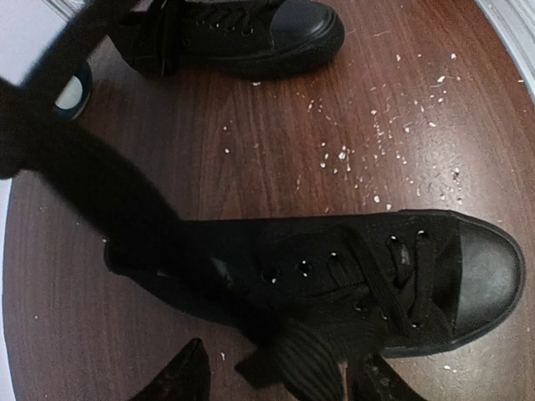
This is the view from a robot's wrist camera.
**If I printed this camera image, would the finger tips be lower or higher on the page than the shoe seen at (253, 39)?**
lower

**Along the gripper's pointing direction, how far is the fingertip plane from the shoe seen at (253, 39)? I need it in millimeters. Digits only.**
168

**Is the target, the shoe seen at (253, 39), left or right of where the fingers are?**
left

